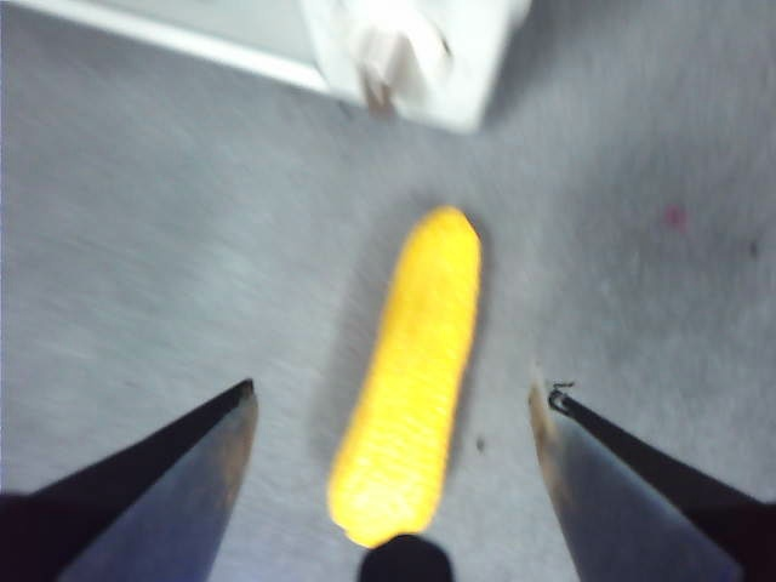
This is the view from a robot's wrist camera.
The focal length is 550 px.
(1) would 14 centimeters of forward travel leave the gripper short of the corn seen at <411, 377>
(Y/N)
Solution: N
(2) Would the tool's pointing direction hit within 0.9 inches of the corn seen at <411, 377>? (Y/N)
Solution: N
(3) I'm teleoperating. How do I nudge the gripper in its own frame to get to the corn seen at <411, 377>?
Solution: right 0.6 centimeters, then down 3.3 centimeters, then forward 6.5 centimeters
